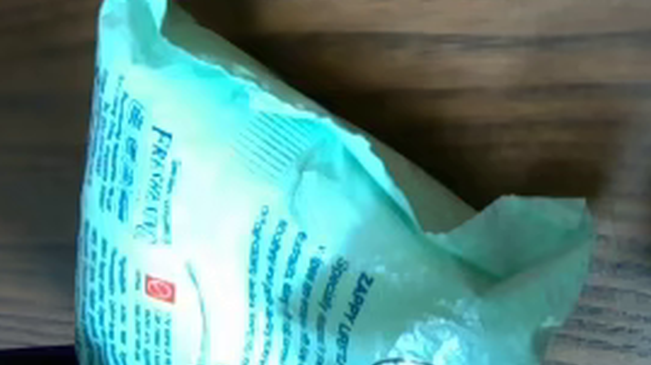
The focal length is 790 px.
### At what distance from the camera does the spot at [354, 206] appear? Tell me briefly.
Relative to the camera, the spot at [354, 206] sits at a depth of 10.4 cm.

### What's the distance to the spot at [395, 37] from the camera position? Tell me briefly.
The spot at [395, 37] appears at a camera distance of 11.2 cm.

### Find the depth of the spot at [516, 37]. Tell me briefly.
The spot at [516, 37] appears at a camera distance of 10.2 cm.

